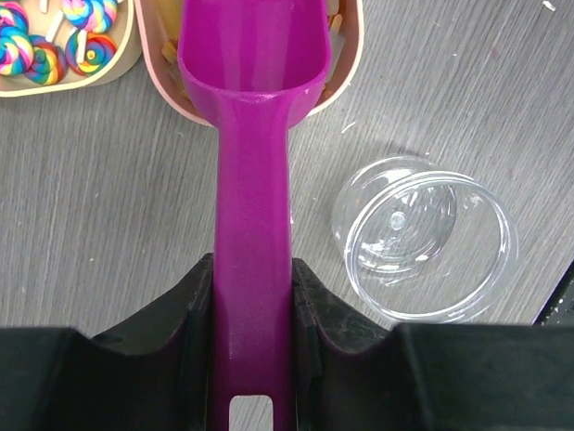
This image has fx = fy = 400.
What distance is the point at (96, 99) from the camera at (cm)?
approx. 22.3 centimetres
